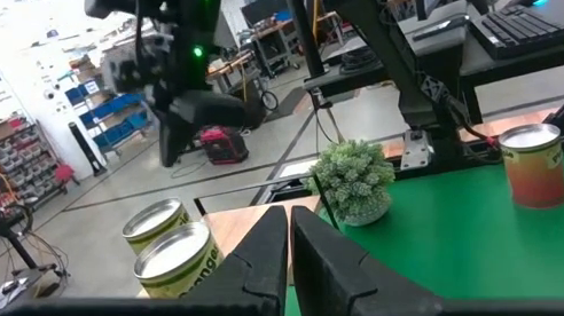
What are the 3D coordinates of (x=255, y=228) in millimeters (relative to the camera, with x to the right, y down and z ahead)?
(-6, 16, 87)

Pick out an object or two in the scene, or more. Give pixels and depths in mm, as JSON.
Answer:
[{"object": "spiky plant", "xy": [350, 180], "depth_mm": 593}]

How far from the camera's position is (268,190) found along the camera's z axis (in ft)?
2.988

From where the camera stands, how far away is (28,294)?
9.147ft

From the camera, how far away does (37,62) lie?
16.394 feet

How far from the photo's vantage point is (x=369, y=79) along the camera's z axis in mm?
1095

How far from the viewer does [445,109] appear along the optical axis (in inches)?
25.85

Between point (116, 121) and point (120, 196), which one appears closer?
point (120, 196)

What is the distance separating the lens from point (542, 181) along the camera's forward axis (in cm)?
51.8

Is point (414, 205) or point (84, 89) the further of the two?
point (84, 89)

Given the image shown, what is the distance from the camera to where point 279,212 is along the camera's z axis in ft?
0.330

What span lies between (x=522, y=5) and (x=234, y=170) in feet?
9.616

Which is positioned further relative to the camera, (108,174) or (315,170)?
(108,174)

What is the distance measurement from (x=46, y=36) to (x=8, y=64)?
2.127 ft

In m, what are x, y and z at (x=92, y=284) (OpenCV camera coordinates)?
(-1.454, 0.970, 2.726)

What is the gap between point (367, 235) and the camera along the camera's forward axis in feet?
2.045

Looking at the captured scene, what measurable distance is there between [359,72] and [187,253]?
927 millimetres

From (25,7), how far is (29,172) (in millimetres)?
2309
